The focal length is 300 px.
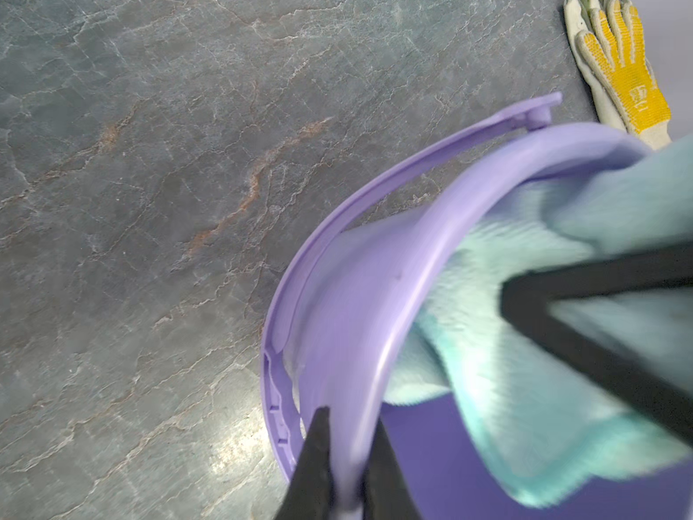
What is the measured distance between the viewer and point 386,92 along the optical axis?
1.025 ft

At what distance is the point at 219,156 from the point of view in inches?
9.96

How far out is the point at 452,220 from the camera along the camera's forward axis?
70mm

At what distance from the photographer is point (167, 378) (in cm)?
23.1

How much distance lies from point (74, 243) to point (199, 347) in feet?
0.385

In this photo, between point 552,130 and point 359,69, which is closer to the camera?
point 552,130

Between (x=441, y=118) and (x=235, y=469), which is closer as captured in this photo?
(x=235, y=469)

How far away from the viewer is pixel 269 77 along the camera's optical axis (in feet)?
0.892

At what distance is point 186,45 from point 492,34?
35.1cm

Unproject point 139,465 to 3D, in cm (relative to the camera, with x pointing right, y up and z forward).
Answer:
(-15.7, -14.6, 22.2)

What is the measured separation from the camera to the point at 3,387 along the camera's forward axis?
0.198 m

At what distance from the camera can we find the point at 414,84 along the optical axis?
325 millimetres

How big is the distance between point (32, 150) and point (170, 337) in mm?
164

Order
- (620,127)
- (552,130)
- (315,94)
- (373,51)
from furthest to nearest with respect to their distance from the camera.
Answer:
(620,127)
(373,51)
(315,94)
(552,130)

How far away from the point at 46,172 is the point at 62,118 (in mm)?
41

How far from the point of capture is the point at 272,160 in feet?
0.879

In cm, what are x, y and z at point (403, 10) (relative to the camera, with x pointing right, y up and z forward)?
(6.3, 25.8, 32.6)

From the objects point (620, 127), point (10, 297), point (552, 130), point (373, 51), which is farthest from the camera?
point (620, 127)

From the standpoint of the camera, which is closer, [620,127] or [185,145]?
[185,145]

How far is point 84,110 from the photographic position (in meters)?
0.223

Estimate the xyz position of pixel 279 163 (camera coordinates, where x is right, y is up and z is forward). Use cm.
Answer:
(-6.2, 8.3, 27.0)

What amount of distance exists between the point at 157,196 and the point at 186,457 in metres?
0.195

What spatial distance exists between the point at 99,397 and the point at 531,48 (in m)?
0.579
